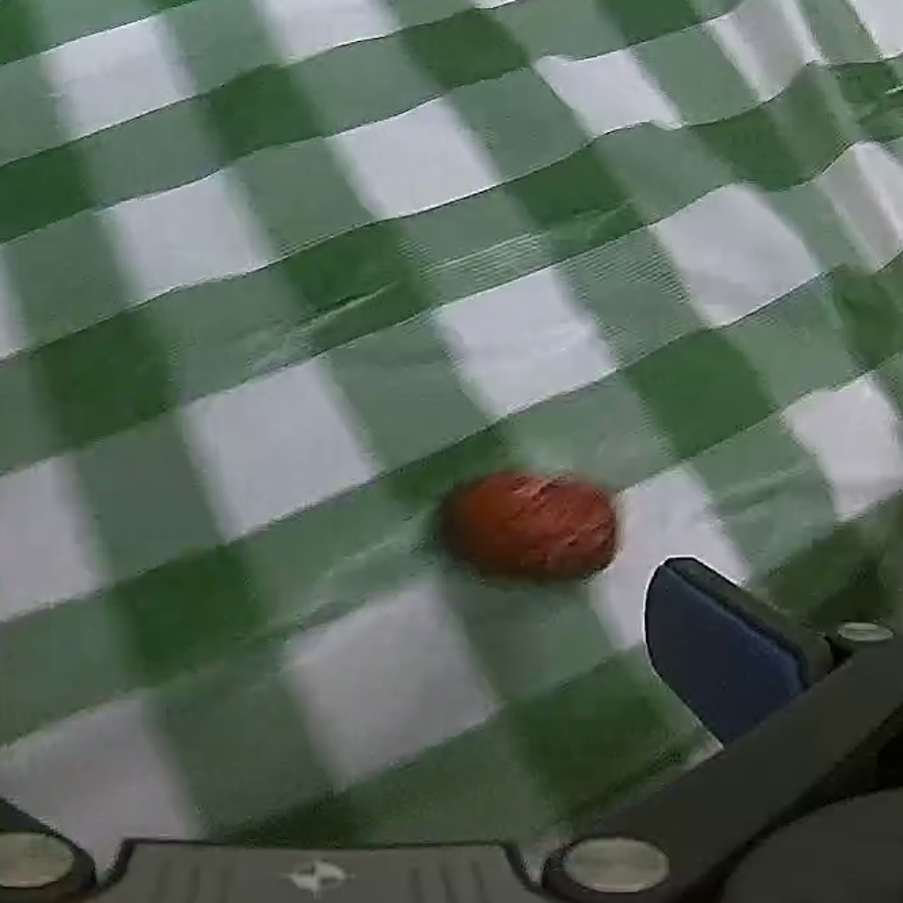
From the camera's view, relative to the green-and-white checked cloth near <94, 4>, the wrinkled brown date is on the right.
the depth move for the wrinkled brown date to reach the green-and-white checked cloth near <94, 4>, relative to the camera, is farther
The wrinkled brown date is the target; the vertical direction the green-and-white checked cloth near <94, 4> needs to travel in the image is down.
